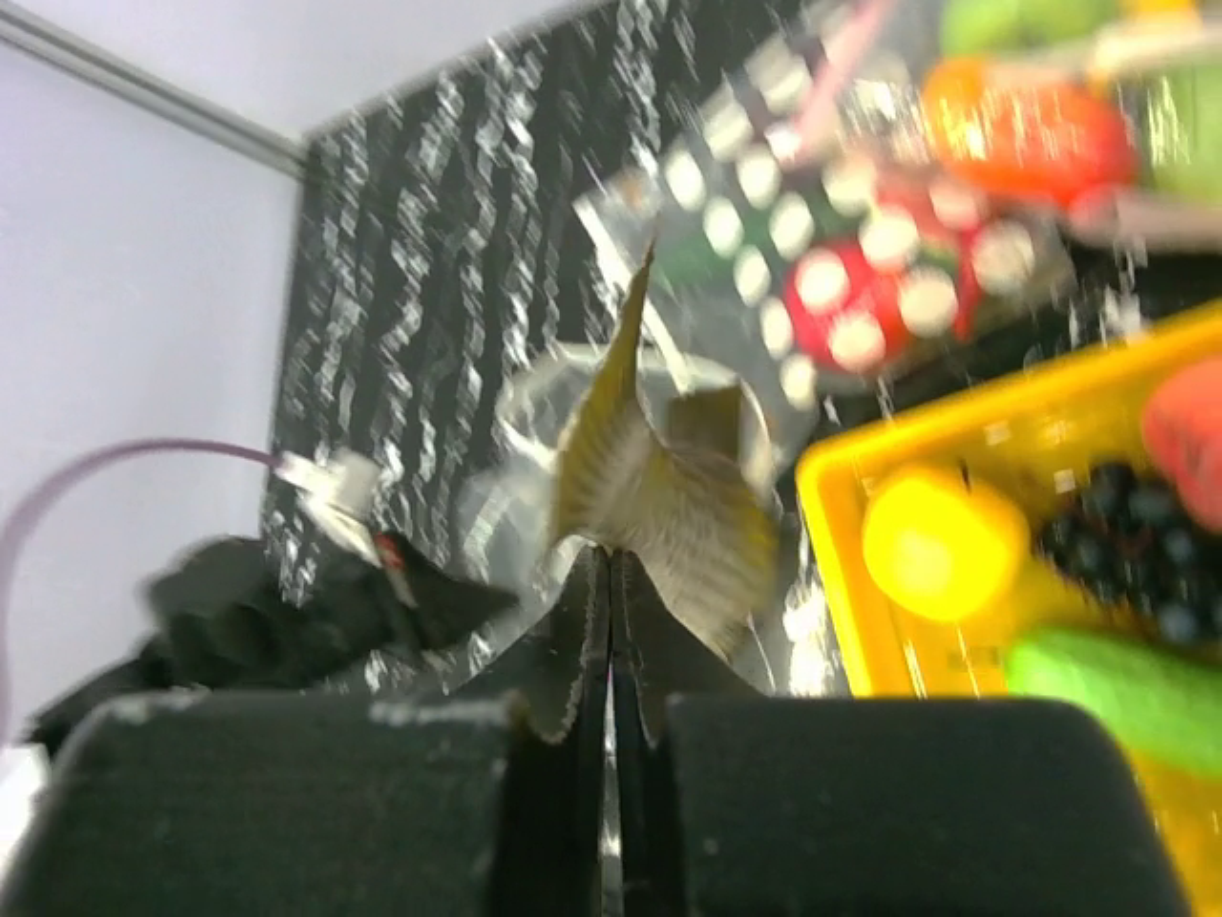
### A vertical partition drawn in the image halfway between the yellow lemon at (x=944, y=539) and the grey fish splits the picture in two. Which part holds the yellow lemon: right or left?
right

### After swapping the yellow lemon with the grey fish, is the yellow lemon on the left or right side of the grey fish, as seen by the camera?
left

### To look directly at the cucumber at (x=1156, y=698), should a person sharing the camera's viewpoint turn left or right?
right

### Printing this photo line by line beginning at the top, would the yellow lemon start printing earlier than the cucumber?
yes

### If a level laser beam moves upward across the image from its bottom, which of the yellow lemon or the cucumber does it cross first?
the cucumber

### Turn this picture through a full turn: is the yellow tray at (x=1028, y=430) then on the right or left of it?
right

